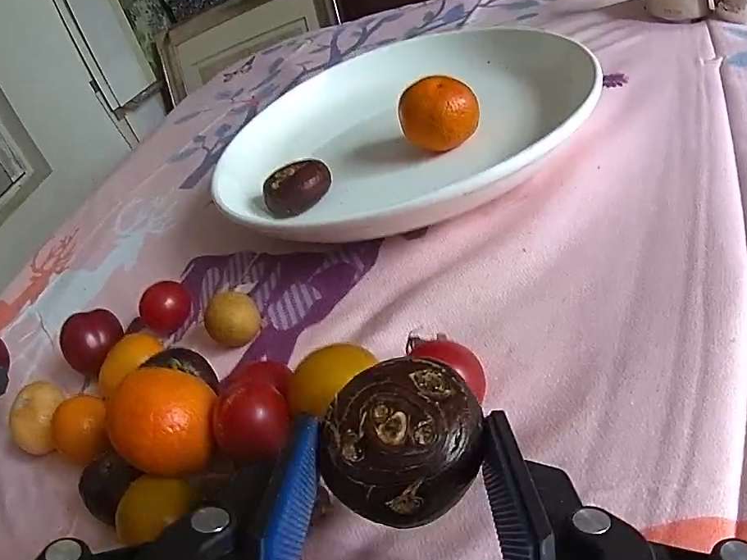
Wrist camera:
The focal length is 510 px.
1. If the frame were rotated by two half-turns, where would the dark brown knobby round fruit at (401, 433) sit relative to the red tomato at (251, 414), left or right?
right
2. Tap the dark brown knobby round fruit at (401, 433) on its right side, camera view. Does the dark brown knobby round fruit at (401, 433) end up closer or farther, relative to the red tomato at (251, 414)?
closer
